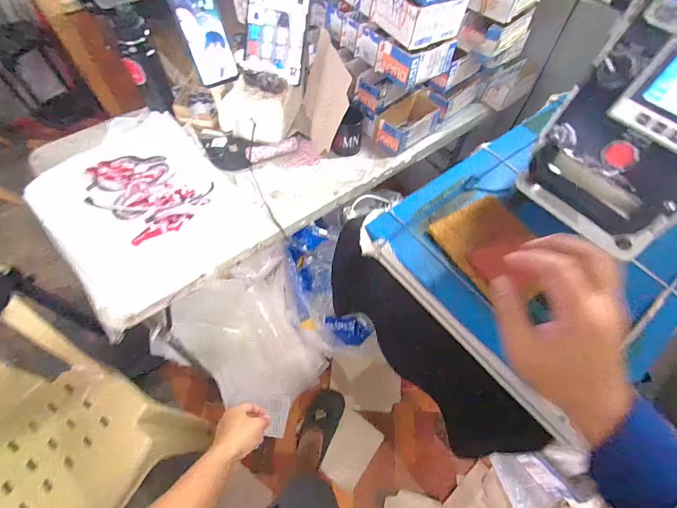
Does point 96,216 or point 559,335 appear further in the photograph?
point 96,216

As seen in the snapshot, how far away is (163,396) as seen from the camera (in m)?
1.29

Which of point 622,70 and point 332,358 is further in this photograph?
point 332,358

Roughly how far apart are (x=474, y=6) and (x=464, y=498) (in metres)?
1.48

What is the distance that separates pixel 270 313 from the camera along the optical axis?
1.45 metres

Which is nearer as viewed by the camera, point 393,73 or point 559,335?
point 559,335

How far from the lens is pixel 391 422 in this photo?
50.15 inches

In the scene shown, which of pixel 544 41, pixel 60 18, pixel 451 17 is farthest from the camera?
pixel 60 18

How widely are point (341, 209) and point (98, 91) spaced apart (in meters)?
1.92

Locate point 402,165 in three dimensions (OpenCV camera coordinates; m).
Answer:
(0.175, -0.240, 0.930)

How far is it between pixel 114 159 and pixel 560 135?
3.243ft

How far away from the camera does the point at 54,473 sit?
0.82 m

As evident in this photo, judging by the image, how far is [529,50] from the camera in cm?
103.1

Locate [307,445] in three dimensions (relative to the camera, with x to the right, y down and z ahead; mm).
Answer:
(-102, 623, 1112)

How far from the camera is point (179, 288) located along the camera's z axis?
2.358 feet

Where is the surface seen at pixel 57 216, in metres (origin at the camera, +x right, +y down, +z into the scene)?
(-0.635, -0.084, 0.772)

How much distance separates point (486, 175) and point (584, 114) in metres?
0.27

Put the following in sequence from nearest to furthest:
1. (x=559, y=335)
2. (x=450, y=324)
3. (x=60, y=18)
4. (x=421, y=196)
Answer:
(x=559, y=335) → (x=450, y=324) → (x=421, y=196) → (x=60, y=18)

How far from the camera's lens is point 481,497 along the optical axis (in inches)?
44.84

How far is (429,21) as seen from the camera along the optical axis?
2.411 feet

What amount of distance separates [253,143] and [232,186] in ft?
0.45

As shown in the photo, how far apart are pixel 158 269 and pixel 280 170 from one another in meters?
0.38

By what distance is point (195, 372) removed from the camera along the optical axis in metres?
1.30
